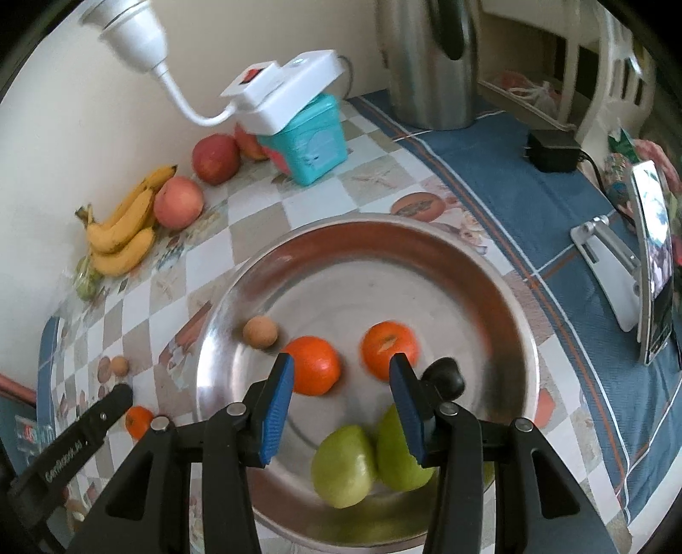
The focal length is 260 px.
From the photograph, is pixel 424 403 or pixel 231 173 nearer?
pixel 424 403

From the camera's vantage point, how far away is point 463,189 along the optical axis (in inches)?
8.81

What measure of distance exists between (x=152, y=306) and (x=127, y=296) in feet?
0.267

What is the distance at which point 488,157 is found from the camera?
0.237m

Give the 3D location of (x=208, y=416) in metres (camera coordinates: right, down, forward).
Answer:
(-0.098, 0.093, 0.162)

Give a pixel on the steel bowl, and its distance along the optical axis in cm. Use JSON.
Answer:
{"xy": [500, 285], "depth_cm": 14.5}

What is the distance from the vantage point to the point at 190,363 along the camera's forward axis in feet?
0.703

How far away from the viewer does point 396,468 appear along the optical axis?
118 millimetres

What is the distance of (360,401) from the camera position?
0.556ft

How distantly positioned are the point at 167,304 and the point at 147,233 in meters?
0.130

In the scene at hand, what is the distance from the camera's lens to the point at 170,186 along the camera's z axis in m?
0.265

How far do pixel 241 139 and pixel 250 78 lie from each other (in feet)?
0.519

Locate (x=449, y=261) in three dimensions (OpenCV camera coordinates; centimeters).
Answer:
(7.8, -2.2, 17.2)

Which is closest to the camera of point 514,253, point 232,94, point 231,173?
point 232,94

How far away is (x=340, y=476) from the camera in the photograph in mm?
120

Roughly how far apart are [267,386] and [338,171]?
25.5 centimetres

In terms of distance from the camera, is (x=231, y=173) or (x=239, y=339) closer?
(x=239, y=339)

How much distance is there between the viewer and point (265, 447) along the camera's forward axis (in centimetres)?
6.5
